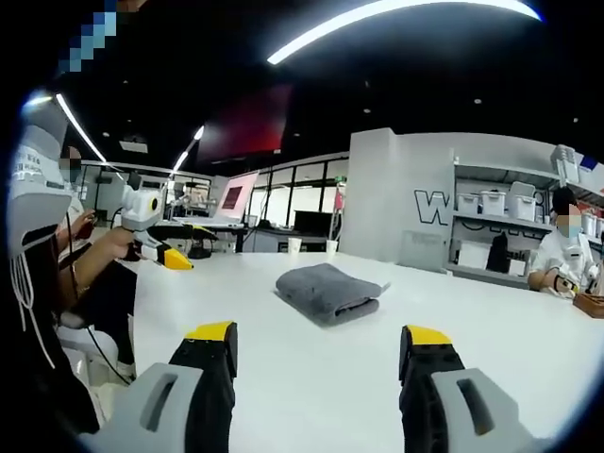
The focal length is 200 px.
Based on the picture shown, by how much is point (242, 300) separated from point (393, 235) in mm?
2658

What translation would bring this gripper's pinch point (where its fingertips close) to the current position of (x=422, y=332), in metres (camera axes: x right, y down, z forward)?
(0.045, -0.006, -0.045)

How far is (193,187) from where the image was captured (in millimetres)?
5071

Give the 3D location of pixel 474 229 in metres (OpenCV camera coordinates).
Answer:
(2.102, -0.084, 1.972)

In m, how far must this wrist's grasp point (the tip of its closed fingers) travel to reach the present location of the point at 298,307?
0.270

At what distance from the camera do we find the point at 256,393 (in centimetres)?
14.5

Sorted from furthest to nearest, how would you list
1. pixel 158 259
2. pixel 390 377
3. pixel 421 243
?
pixel 421 243 > pixel 158 259 > pixel 390 377

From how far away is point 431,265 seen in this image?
173.9 centimetres

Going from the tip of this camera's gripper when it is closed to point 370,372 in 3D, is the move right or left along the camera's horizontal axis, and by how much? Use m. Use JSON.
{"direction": "right", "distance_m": 0.059}

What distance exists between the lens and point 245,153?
0.760 meters

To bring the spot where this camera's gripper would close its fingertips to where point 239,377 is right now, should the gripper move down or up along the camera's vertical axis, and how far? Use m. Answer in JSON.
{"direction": "down", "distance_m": 0.094}

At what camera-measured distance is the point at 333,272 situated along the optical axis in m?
0.472

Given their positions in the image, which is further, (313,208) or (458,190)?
(313,208)

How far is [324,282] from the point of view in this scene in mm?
388

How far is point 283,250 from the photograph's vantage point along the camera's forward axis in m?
2.570

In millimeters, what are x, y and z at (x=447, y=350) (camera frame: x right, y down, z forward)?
(62, 52, 64)

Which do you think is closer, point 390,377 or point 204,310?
point 390,377

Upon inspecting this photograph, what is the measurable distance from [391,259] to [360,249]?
1.577 ft

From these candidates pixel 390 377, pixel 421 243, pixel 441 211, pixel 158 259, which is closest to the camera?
pixel 390 377

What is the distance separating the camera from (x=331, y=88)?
6.831 feet

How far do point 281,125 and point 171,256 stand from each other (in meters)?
0.644

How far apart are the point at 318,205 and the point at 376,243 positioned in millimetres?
1979

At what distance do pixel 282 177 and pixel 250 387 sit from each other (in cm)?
542.5

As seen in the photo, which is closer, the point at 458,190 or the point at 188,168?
the point at 458,190

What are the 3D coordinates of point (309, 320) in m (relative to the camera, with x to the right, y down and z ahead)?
(-0.007, 0.150, 0.335)

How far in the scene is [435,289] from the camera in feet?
1.968

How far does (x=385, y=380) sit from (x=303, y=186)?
475.2 centimetres
